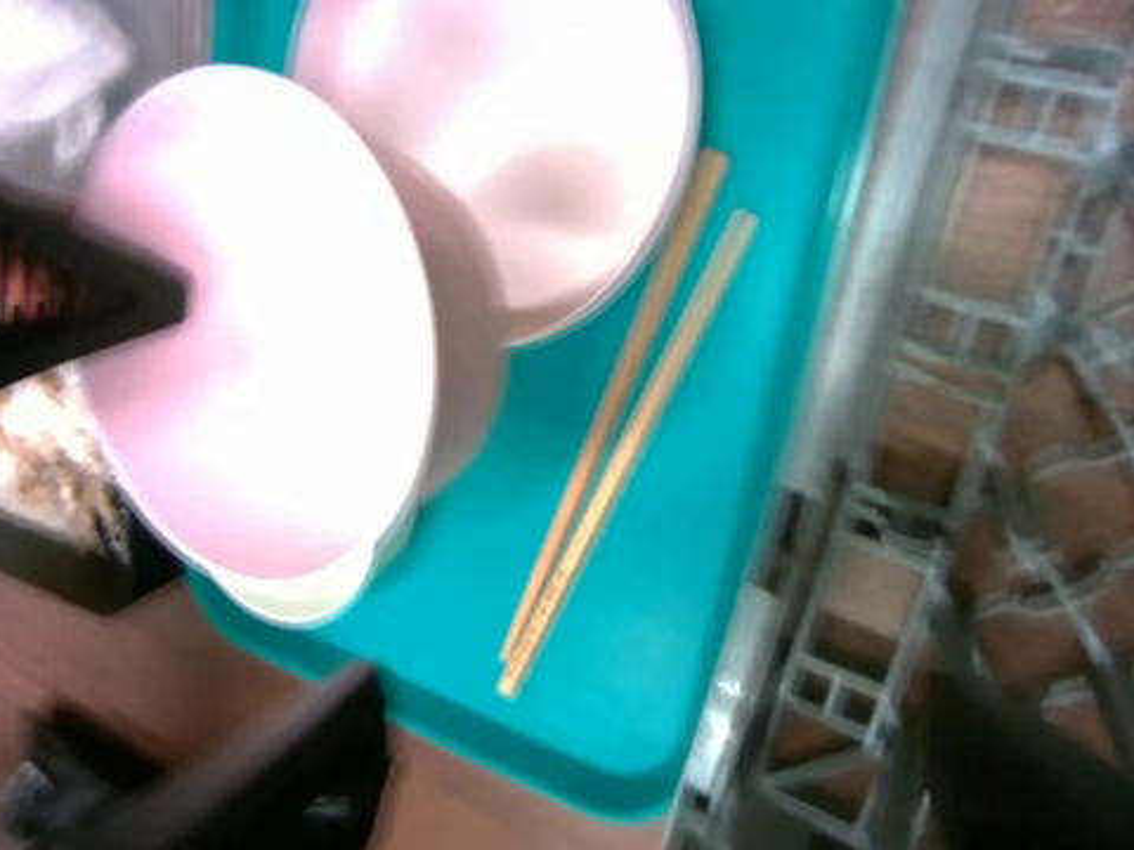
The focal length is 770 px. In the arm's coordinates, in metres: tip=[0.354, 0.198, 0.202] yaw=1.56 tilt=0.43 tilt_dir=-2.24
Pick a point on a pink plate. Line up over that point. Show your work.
Pink plate: pixel (532, 95)
Going straight down, the gripper lands at: (801, 495)
Gap right in the picture: about -0.128 m
Gap up in the picture: about 0.128 m
Picture right, in the arm's axes = (cos(yaw), sin(yaw)) = (cos(1.56), sin(1.56)) = (0.011, 1.000)
Picture up, in the arm's axes = (-sin(yaw), cos(yaw)) = (-1.000, 0.011)
Move = gap right * picture right + gap up * picture up = -0.128 * (0.011, 1.000) + 0.128 * (-1.000, 0.011) = (-0.129, -0.127) m
Target = tip + move = (0.354, 0.198) + (-0.129, -0.127) = (0.225, 0.071) m
Distance to move = sqrt((-0.129)^2 + (-0.127)^2) = 0.181 m
Lined up before moving (within 0.02 m)? 0.181 >= 0.02, so no
